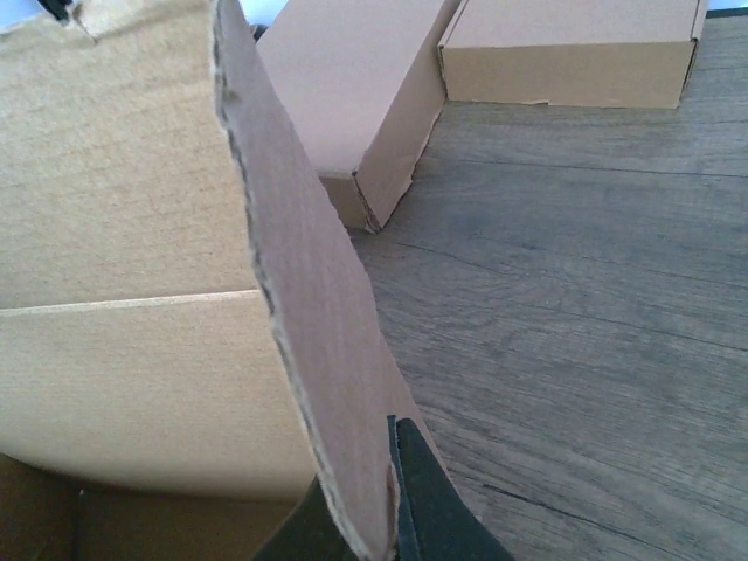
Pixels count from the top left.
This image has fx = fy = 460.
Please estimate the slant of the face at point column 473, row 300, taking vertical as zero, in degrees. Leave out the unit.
90
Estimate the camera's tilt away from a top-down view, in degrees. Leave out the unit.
36
